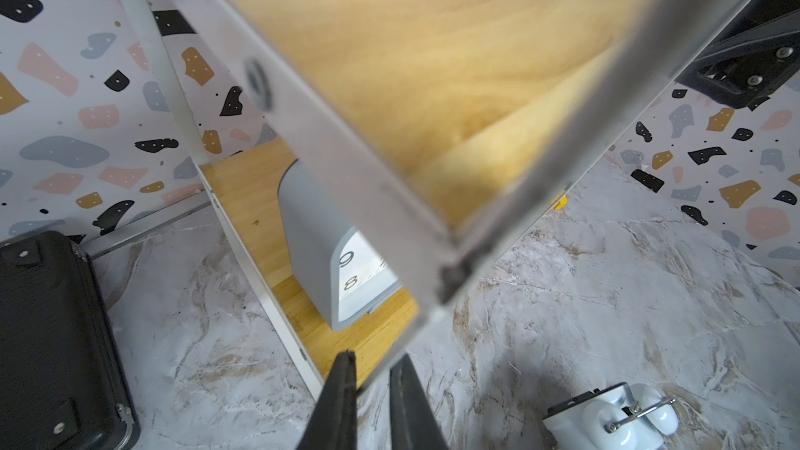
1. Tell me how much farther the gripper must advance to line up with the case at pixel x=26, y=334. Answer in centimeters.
Looks like 10 centimeters.
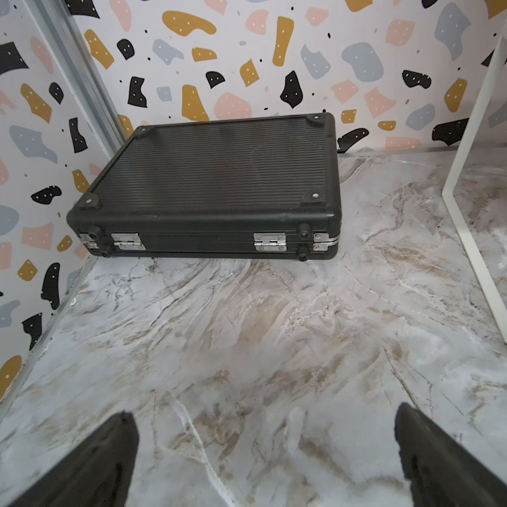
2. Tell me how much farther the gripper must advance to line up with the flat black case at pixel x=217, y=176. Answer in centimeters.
Looks like 27 centimeters.
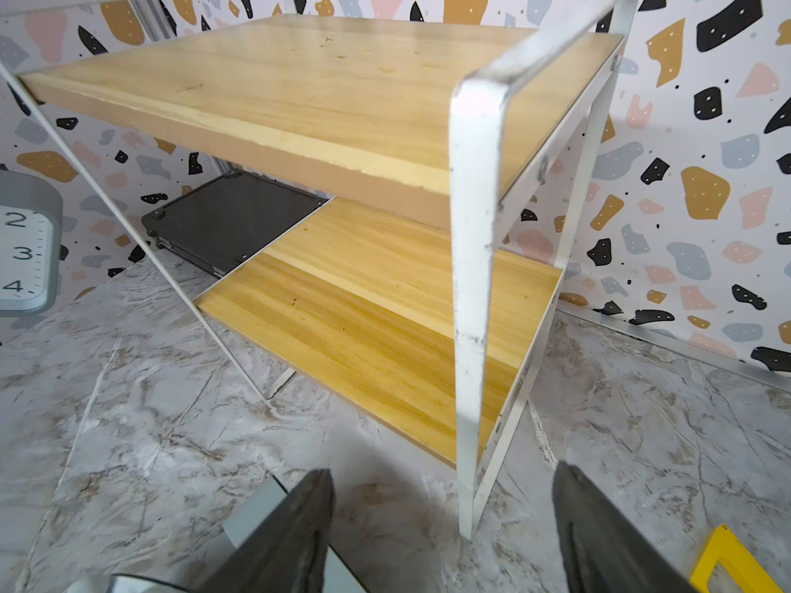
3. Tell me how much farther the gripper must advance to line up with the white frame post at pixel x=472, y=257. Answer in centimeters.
Looks like 2 centimeters.
